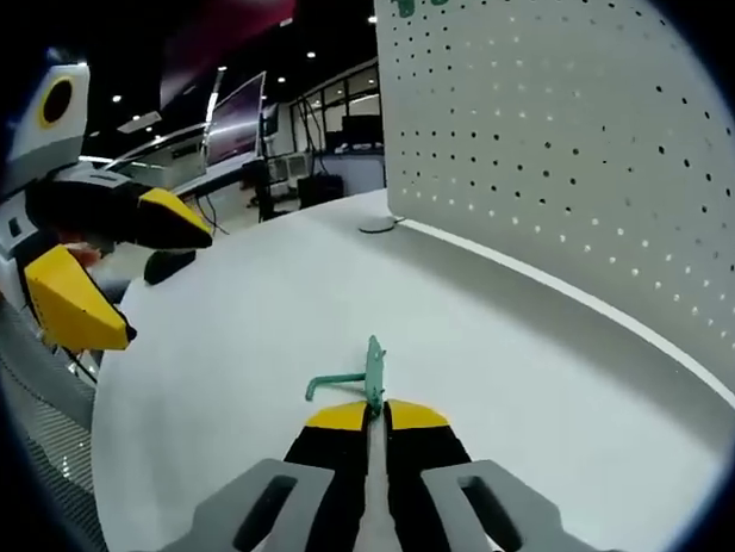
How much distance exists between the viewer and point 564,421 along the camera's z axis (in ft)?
0.286

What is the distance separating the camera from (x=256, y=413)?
11.7cm

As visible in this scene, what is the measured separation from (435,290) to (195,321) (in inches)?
8.64

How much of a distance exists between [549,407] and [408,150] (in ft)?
0.978

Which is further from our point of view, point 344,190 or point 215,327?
point 344,190

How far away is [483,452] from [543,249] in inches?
7.21

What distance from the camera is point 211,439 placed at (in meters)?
0.098

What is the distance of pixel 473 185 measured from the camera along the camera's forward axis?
9.16 inches

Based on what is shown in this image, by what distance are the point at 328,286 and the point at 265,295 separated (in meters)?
0.061

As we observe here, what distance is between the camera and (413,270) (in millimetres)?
237

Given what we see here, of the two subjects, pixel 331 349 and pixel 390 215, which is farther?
pixel 390 215

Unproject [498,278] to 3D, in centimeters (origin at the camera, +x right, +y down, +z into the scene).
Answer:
(12.2, 0.2, 21.2)

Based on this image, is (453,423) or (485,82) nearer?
(453,423)

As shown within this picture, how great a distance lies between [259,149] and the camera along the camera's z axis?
1.722ft

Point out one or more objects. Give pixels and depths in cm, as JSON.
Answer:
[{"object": "green hook assembly", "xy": [371, 377], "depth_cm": 12.3}]

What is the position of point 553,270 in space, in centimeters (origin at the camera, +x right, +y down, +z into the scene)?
(17.1, -0.7, 18.7)

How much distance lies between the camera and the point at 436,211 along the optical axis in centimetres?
28.7

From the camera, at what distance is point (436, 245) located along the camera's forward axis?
282mm
